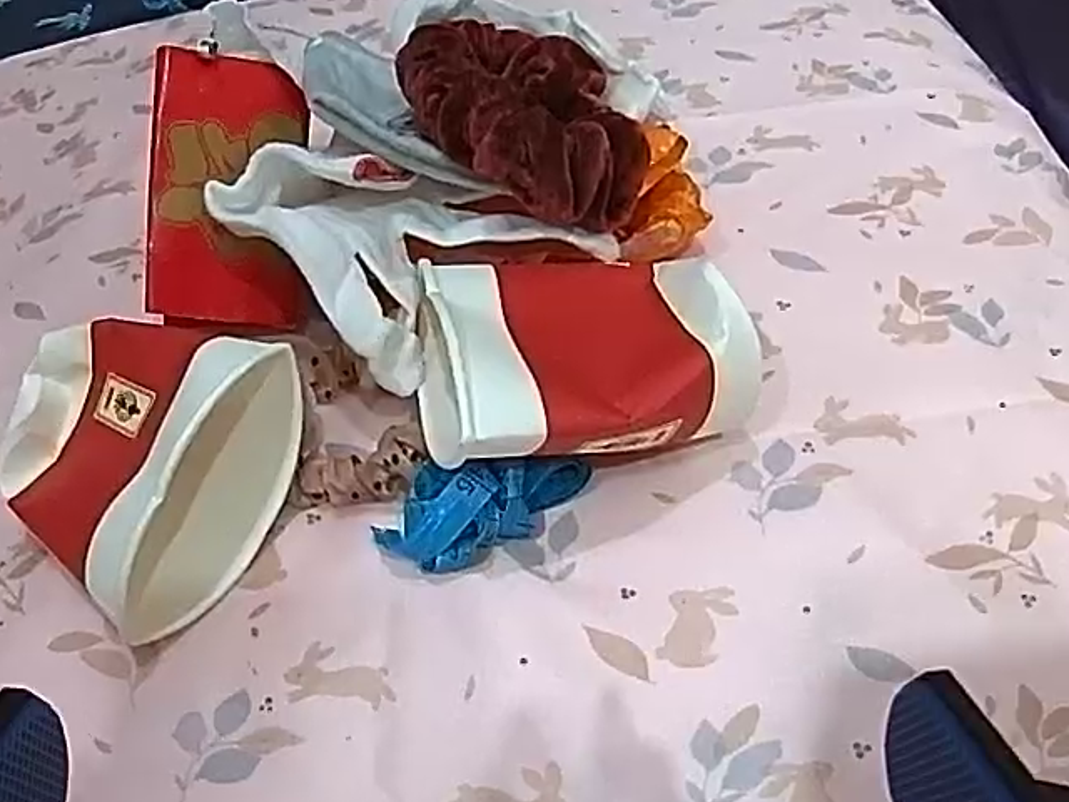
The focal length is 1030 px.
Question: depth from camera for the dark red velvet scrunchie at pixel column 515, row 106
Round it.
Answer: 28 centimeters

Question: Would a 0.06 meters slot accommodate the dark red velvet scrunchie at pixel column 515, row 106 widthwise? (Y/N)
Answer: N

